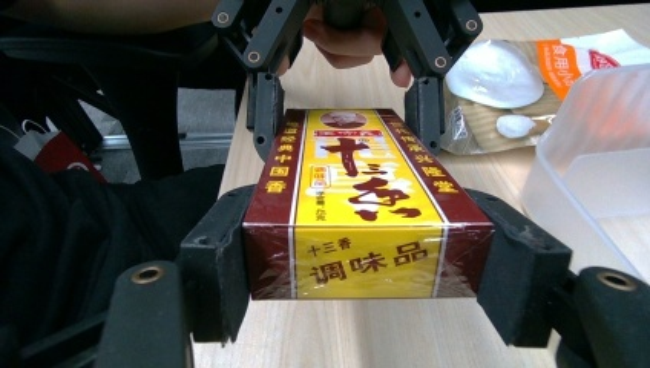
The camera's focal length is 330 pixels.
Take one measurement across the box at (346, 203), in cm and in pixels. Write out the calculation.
Real span ≈ 5.3 cm
Edges: (252, 203), (474, 203)
Span in pixels = 474 - 252 = 222 px
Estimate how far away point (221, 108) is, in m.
1.445
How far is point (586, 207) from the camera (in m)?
0.221
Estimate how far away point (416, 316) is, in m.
0.191
